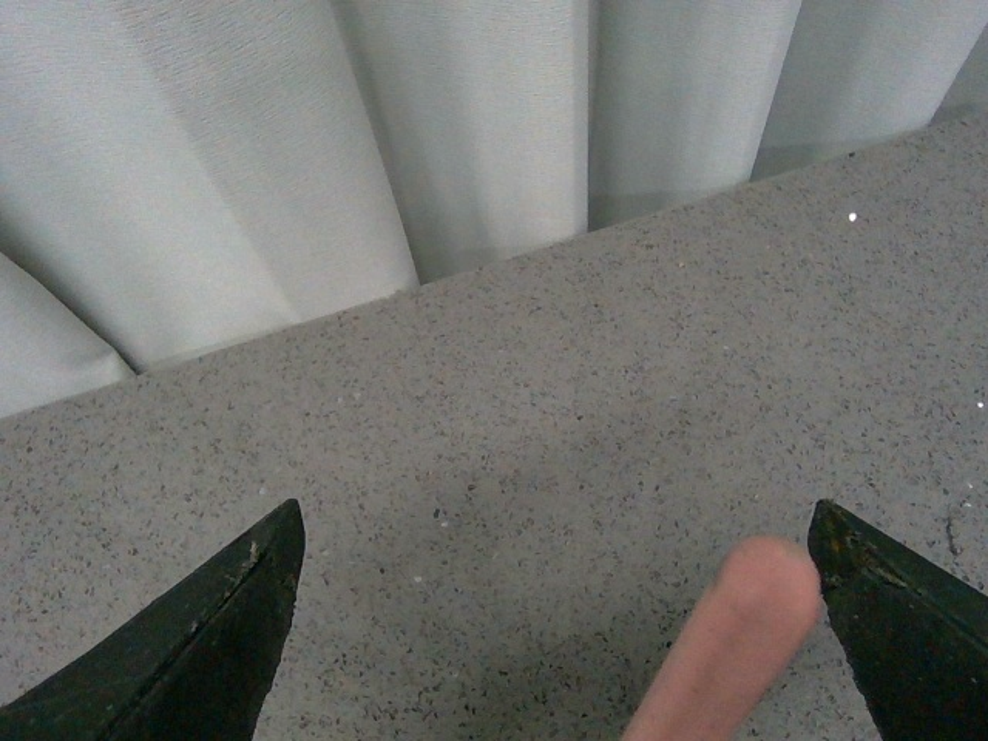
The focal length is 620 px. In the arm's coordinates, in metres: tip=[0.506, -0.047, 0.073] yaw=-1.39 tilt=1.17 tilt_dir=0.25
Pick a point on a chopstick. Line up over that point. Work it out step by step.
Chopstick: pixel (727, 650)
Going straight down, the gripper lands at: (579, 695)
Gap right in the picture ≈ 0.017 m
Gap up in the picture ≈ -0.030 m, ignoring height (the point only appears above the landing spot because of the viewpoint)
Picture right, in the arm's axes = (cos(yaw), sin(yaw)) = (cos(-1.39), sin(-1.39)) = (0.180, -0.984)
Picture up, in the arm's axes = (-sin(yaw), cos(yaw)) = (0.984, 0.180)
Move = gap right × picture right + gap up × picture up = 0.017 × (0.180, -0.984) + (-0.030) × (0.984, 0.180) = (-0.026, -0.022) m
Goal = tip + move = (0.506, -0.047) + (-0.026, -0.022) = (0.480, -0.069) m
Length of the move = √((-0.026)² + (-0.022)²) = 0.034 m
Lined up before the move (within 0.02 m)? 0.034 ≥ 0.02, so no
